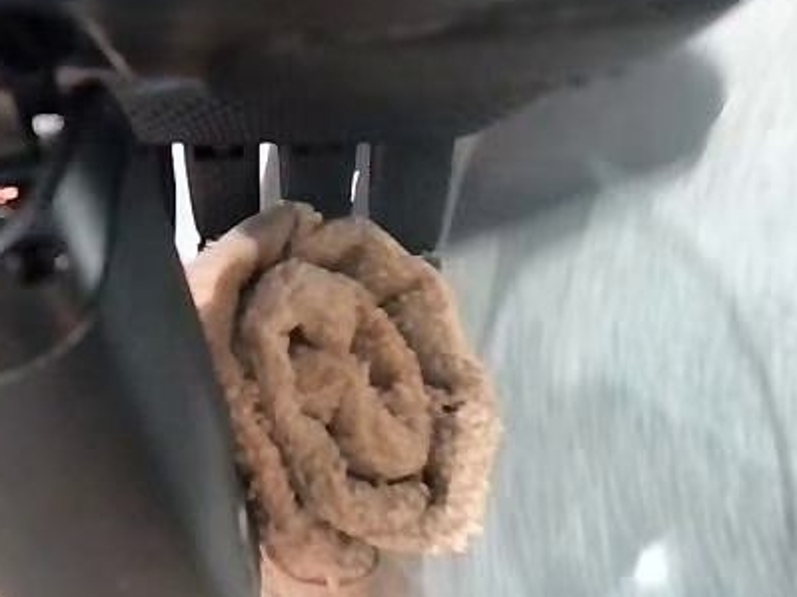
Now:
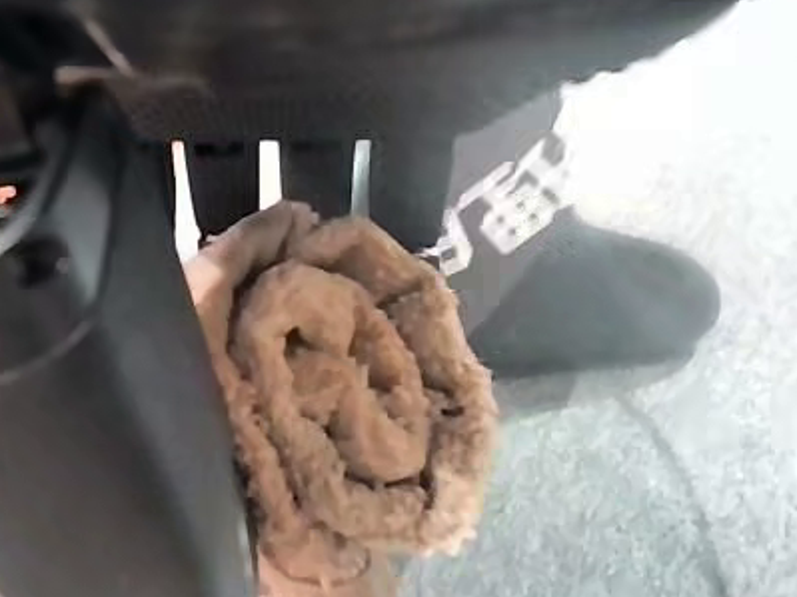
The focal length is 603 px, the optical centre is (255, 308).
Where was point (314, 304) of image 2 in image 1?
moved
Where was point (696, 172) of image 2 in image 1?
hidden
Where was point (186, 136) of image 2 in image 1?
on the gripper
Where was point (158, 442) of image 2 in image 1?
on the gripper
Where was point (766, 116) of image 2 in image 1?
out of view
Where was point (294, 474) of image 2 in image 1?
moved
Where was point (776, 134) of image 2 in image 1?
out of view
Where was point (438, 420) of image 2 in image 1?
on the gripper
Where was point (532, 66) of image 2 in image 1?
on the gripper
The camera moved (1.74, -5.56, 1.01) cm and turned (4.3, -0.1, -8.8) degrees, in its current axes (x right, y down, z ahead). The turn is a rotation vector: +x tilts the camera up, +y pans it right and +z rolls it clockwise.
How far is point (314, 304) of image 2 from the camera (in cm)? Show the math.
Match in image 1: it moved, so can't triangulate
Depth ≈ 9.0 cm
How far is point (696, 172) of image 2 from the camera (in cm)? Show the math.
Match in image 1: hidden, so can't triangulate
Depth ≈ 48.0 cm
